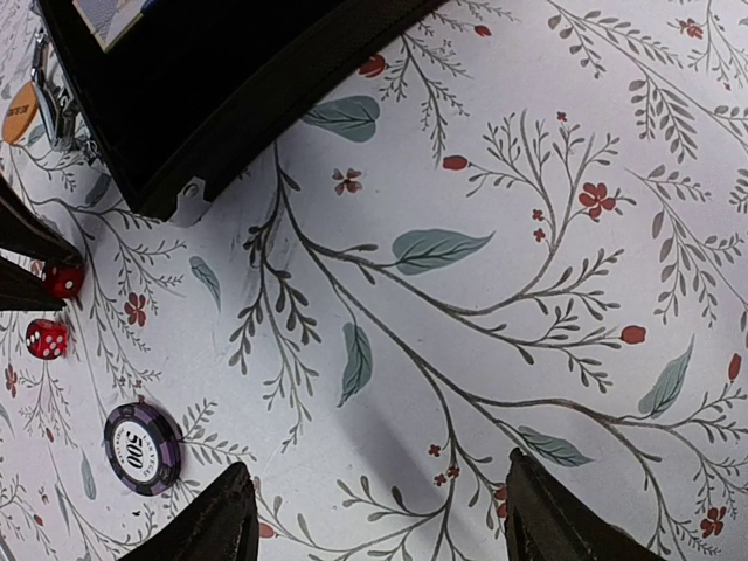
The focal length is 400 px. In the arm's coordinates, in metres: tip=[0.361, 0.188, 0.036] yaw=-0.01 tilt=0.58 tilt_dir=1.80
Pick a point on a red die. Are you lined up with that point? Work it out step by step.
Red die: at (44, 336)
Spot straight below the gripper: (395, 448)
Error right in the image: about -0.159 m
Error up in the image: about 0.035 m
Image right, in the arm's axes = (cos(yaw), sin(yaw)) = (cos(-0.01), sin(-0.01)) = (1.000, -0.010)
Image up, in the arm's axes = (-sin(yaw), cos(yaw)) = (0.010, 1.000)
Move = error right * image right + error up * image up = -0.159 * (1.000, -0.010) + 0.035 * (0.010, 1.000) = (-0.159, 0.037) m
Target = tip + move = (0.361, 0.188) + (-0.159, 0.037) = (0.202, 0.225) m
Length of the move = sqrt((-0.159)^2 + 0.037^2) = 0.163 m
Lined up (within 0.02 m)? 0.163 >= 0.02, so no
